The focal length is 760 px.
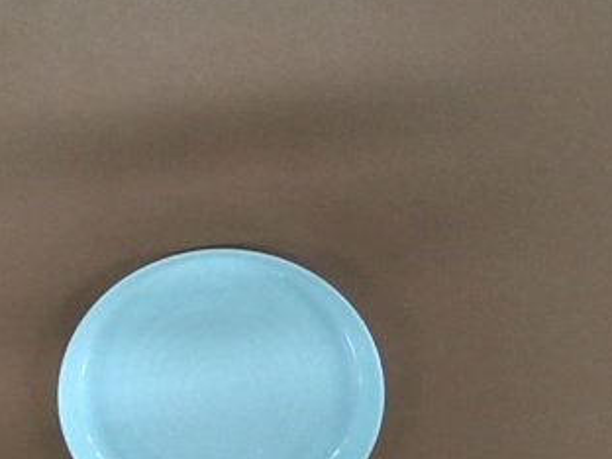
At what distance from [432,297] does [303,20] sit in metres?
0.165

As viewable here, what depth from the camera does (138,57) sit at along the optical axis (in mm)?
383

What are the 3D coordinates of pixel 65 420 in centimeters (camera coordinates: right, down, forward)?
(-13.5, 10.8, 40.6)

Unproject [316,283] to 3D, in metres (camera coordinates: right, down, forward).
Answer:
(0.005, 0.030, 0.417)

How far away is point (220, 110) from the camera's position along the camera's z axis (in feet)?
1.296

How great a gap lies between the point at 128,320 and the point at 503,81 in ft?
0.761

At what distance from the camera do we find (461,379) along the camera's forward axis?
1.484 feet

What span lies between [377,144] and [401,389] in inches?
5.66

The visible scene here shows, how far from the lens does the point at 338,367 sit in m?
0.436

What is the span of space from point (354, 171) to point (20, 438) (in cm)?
24.7

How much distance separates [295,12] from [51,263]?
182 millimetres

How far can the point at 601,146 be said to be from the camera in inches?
16.82

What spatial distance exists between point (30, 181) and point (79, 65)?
66mm

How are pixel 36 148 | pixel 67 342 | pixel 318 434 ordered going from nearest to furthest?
1. pixel 36 148
2. pixel 67 342
3. pixel 318 434

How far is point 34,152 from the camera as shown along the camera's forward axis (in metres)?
0.386

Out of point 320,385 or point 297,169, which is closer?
point 297,169

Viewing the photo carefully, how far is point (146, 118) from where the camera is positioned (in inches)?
15.38

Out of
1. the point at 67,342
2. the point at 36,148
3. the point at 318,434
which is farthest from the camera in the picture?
the point at 318,434

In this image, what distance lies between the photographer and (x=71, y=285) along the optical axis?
0.407 m

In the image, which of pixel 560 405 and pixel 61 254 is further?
pixel 560 405

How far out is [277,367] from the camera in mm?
432

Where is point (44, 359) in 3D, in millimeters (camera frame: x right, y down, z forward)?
(-150, 74, 416)

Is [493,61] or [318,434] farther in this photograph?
[318,434]
